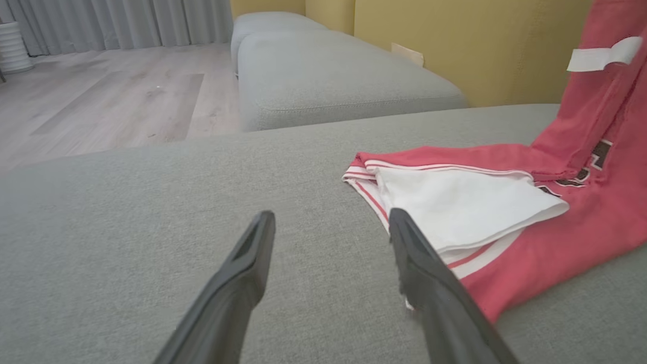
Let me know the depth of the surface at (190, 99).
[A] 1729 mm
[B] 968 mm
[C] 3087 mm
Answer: [A]
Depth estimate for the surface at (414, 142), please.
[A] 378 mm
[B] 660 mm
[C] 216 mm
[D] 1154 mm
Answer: [A]
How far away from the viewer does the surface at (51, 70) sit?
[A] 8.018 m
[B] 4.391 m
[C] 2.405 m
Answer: [C]
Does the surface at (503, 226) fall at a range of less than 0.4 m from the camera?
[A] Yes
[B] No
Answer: [A]
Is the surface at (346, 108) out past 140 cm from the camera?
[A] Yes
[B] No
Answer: [B]
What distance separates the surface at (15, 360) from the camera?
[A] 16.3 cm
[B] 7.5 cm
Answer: [A]
